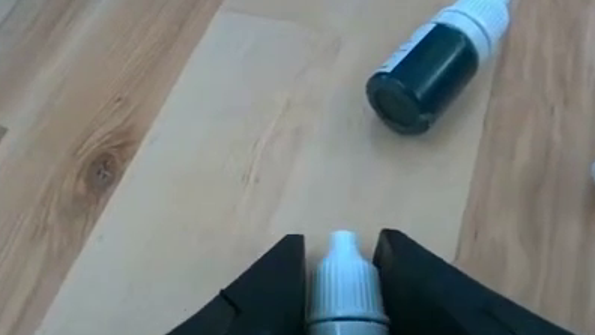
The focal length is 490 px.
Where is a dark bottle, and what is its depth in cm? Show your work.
Location: (424, 75)
Edges: (417, 30), (470, 77)
Apparent span = √((470 - 417)² + (77 - 30)²) = 71 px
Physical span ≈ 1.6 cm
Distance = focal length × physical span / apparent span = 490 × 1.6 / 71 = 11.0 cm
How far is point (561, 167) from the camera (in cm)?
10.5
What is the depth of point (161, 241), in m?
0.111
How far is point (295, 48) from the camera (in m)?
0.129
